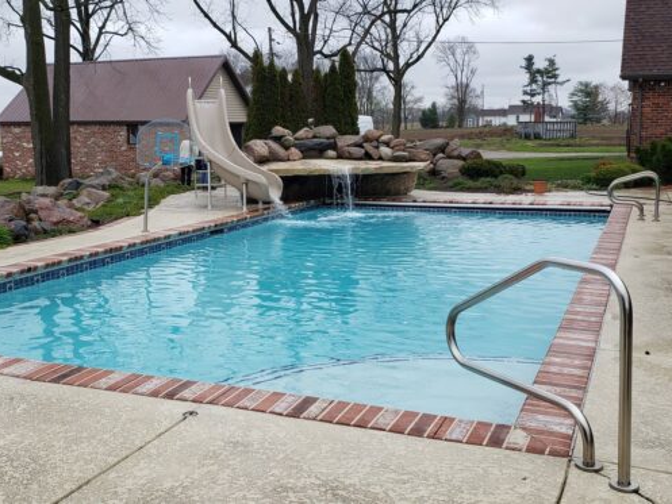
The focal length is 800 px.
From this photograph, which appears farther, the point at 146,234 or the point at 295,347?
the point at 146,234

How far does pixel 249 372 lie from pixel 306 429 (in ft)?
6.41

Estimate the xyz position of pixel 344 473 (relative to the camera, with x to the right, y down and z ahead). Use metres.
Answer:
(0.03, 0.82, 2.97)

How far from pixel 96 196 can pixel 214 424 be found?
442 inches

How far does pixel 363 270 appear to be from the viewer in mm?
8792

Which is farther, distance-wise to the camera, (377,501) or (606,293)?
(606,293)

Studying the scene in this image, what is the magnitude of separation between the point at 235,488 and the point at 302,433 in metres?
0.57

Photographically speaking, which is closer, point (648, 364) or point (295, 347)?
point (648, 364)

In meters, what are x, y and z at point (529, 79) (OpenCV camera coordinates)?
(17.86, -16.02, 74.74)

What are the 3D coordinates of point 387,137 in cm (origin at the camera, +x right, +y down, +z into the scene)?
(107, -240, 1675)

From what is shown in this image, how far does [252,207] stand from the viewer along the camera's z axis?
1340 centimetres

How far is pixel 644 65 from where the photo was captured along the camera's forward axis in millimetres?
18740

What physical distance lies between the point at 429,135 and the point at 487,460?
143ft

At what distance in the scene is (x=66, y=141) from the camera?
1776 cm

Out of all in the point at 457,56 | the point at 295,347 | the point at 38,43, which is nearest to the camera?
the point at 295,347

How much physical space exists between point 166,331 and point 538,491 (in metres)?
4.01

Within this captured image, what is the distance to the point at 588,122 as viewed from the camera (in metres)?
66.4

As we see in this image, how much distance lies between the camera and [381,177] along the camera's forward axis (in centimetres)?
1583

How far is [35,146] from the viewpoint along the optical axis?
17.1 m

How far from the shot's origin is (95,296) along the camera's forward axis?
7.43 metres

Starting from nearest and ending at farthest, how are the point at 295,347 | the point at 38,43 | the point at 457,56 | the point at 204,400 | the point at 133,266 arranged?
the point at 204,400, the point at 295,347, the point at 133,266, the point at 38,43, the point at 457,56

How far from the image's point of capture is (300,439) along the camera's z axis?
10.8 ft

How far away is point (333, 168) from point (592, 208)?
440 cm
